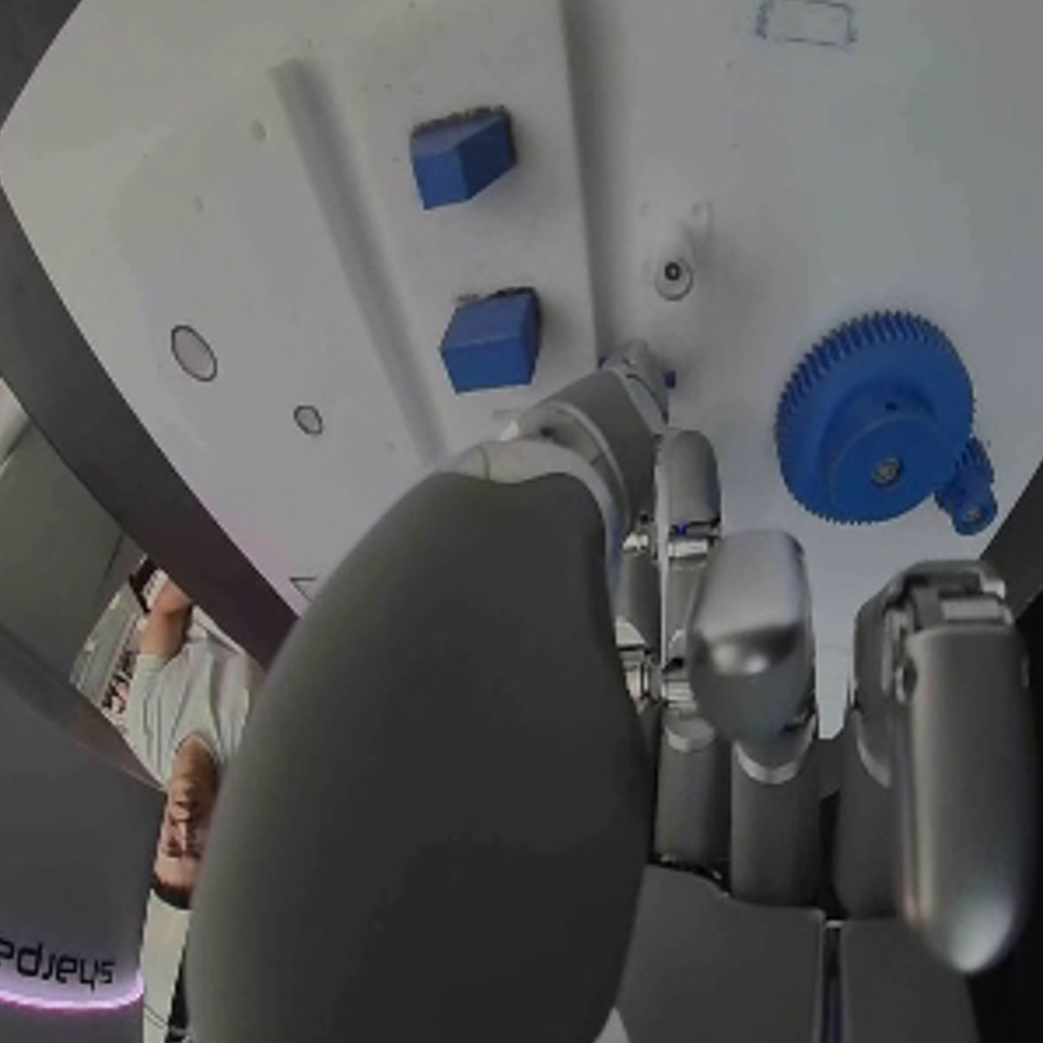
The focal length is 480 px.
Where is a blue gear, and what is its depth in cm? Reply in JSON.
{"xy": [873, 418], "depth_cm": 10.8}
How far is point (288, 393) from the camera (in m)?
0.145
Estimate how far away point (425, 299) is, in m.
0.117
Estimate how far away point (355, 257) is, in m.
0.112
